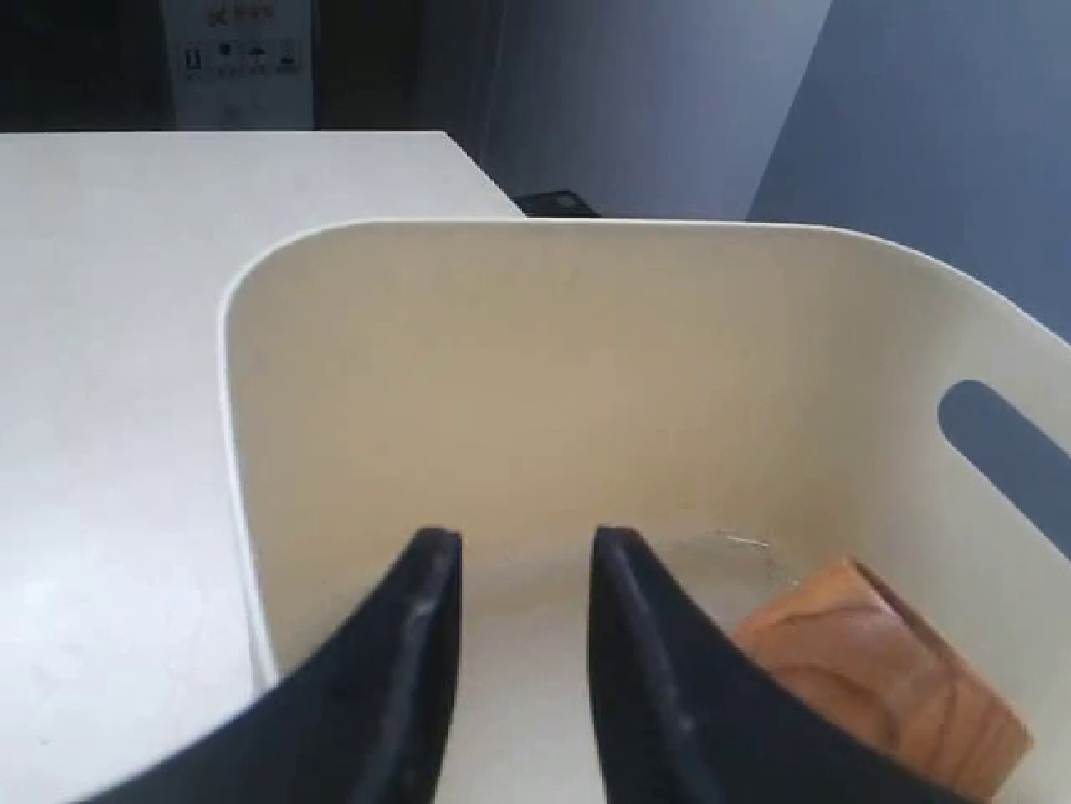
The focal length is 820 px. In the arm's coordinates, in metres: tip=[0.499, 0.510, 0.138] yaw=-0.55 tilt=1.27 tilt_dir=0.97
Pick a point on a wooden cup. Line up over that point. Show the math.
Wooden cup: at (877, 677)
Going straight down, the gripper lands: below the picture
Gap right in the picture ≈ 0.106 m
Gap up in the picture ≈ 0.045 m
Picture right, in the arm's axes = (cos(yaw), sin(yaw)) = (cos(-0.55), sin(-0.55)) = (0.853, -0.523)
Picture up, in the arm's axes = (-sin(yaw), cos(yaw)) = (0.523, 0.853)
Move = gap right × picture right + gap up × picture up = 0.106 × (0.853, -0.523) + 0.045 × (0.523, 0.853) = (0.114, -0.017) m
Goal = tip + move = (0.499, 0.510) + (0.114, -0.017) = (0.613, 0.493) m
Length of the move = √(0.114² + (-0.017)²) = 0.115 m
Already lined up (within 0.02 m)? 0.115 ≥ 0.02, so no
